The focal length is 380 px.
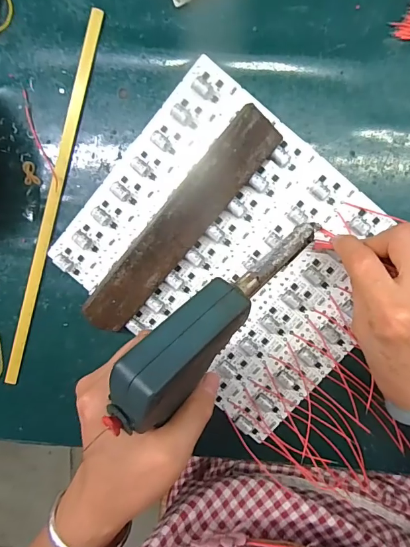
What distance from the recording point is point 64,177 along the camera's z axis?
0.323m

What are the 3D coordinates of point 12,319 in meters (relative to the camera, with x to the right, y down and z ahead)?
(-0.167, 0.041, 0.337)

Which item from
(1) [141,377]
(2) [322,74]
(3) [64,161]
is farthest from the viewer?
(3) [64,161]

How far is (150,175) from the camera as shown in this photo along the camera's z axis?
1.023 feet

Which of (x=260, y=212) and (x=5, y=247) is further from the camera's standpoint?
(x=5, y=247)

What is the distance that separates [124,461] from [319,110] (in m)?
0.276

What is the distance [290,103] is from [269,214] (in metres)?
0.085

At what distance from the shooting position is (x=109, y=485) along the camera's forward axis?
0.219 m

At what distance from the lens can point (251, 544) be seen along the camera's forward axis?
0.776ft

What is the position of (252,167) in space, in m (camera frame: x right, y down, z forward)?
(0.036, -0.078, 0.286)

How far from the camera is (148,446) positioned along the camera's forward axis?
21.2 centimetres

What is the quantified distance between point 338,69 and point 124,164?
18.0cm

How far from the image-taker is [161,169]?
31.1cm

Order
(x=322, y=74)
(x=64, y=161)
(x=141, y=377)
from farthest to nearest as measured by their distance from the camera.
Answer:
(x=64, y=161)
(x=322, y=74)
(x=141, y=377)

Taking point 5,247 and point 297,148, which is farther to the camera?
point 5,247

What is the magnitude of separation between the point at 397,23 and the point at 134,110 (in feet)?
0.675

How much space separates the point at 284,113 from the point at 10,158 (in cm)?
22.7

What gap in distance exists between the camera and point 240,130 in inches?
10.81

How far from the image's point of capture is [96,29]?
308mm

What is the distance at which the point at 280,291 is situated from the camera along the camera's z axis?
0.993 feet

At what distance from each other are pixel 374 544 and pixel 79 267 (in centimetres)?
32.5

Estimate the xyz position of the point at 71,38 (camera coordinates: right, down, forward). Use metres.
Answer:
(-0.106, -0.188, 0.317)

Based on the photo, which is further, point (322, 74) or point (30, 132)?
point (30, 132)
